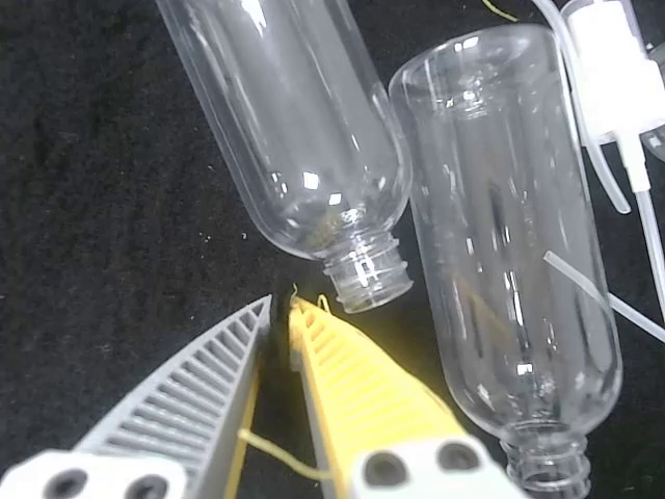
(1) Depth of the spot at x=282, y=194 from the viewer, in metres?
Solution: Approximately 0.115 metres.
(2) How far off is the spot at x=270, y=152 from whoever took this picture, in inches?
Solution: Looks like 4.6 inches.
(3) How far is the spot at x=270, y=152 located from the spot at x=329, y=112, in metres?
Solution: 0.017 metres
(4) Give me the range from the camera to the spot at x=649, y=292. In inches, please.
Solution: Looks like 5.8 inches.
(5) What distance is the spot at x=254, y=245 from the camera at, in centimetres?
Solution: Close to 13.7 centimetres.
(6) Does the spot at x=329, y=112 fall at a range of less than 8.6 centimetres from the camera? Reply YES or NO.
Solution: NO
